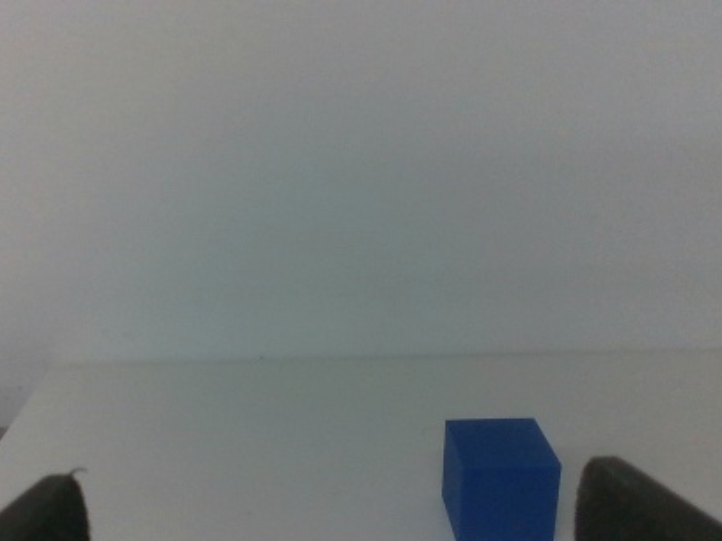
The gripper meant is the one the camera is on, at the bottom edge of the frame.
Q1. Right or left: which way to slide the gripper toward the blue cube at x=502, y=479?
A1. right

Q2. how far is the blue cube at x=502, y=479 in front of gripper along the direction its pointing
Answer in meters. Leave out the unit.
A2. 0.255

